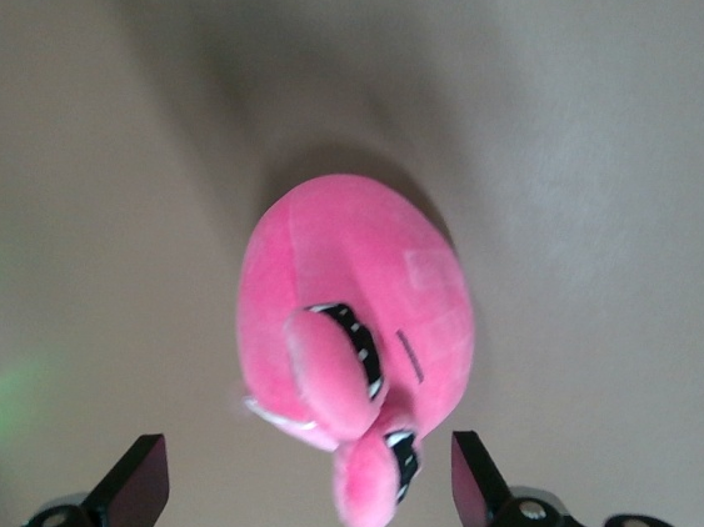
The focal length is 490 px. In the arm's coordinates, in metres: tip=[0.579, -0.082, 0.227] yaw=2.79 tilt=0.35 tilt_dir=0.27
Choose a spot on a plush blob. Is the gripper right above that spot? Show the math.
Plush blob: at (354, 319)
Going straight down, the gripper lands at: (342, 379)
Offset right in the picture ~ -0.004 m
Offset up in the picture ~ 0.013 m
Picture right, in the arm's axes = (cos(yaw), sin(yaw)) = (cos(2.79), sin(2.79)) = (-0.939, 0.344)
Picture up, in the arm's axes = (-sin(yaw), cos(yaw)) = (-0.344, -0.939)
Move = offset right * picture right + offset up * picture up = -0.004 * (-0.939, 0.344) + 0.013 * (-0.344, -0.939) = (-0.001, -0.014) m
Goal = tip + move = (0.579, -0.082) + (-0.001, -0.014) = (0.578, -0.096) m
Distance to move = sqrt((-0.001)**2 + (-0.014)**2) = 0.014 m
Lined up (within 0.02 m)? 0.014 < 0.02, so yes
